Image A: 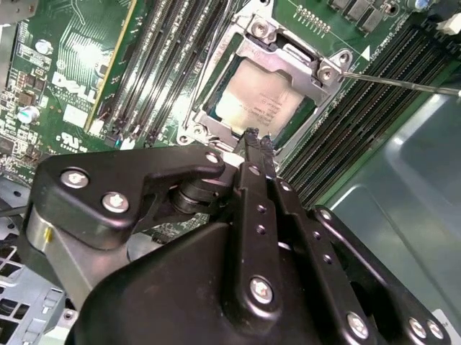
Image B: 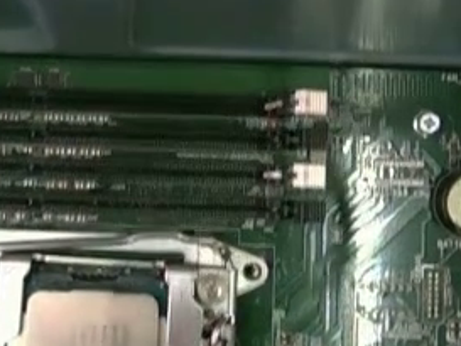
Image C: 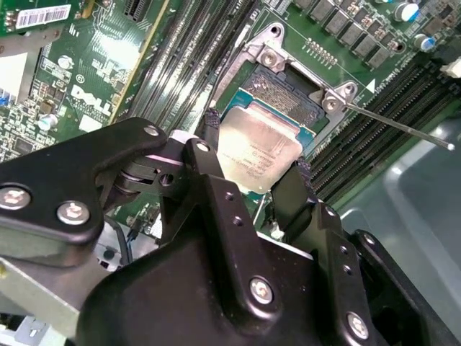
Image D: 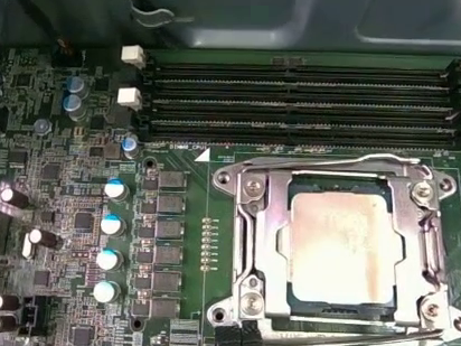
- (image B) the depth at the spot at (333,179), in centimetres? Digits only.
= 21.2
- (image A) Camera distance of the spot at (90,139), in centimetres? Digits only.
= 19.0
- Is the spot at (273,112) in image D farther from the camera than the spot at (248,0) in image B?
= Yes.
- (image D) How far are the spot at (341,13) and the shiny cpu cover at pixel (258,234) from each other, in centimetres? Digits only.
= 9.7
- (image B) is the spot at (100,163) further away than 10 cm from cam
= Yes.
